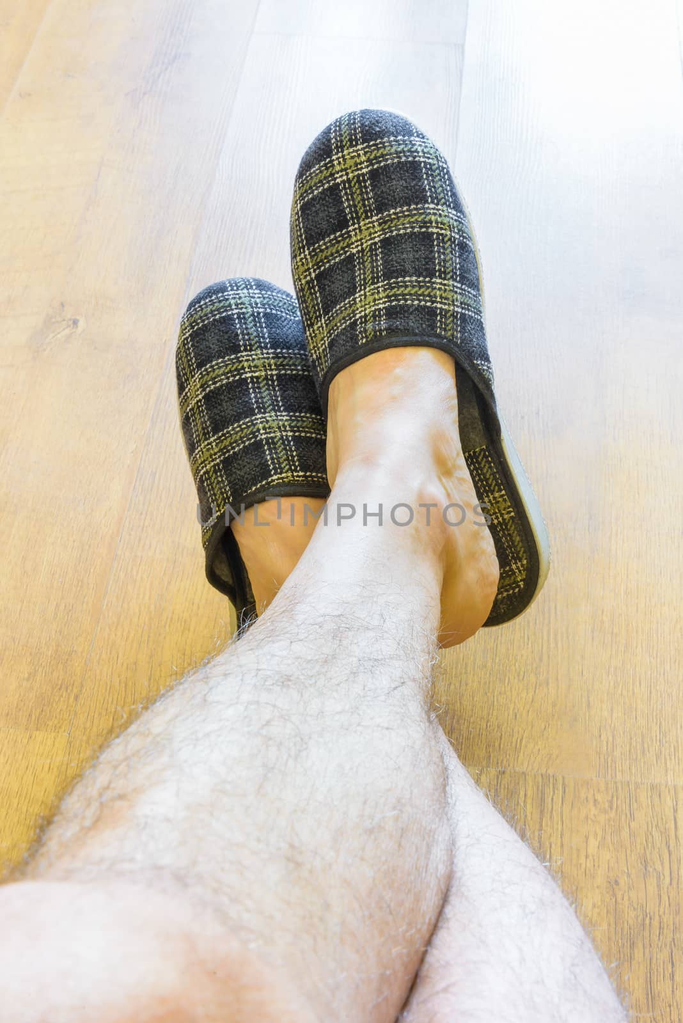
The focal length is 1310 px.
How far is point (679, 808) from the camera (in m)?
0.642
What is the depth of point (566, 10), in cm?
89.6
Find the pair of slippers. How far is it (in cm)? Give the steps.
Position in the image: (339, 318)
Endpoints: (254, 613), (380, 114)
Apparent size = √((380 - 254)² + (613 - 114)²) = 515 px
True size ≈ 28.0 cm
Distance from the camera = focal length × true size / apparent size = 1310 × 28.0 / 515 = 71.2 cm
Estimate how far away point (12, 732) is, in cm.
67.8
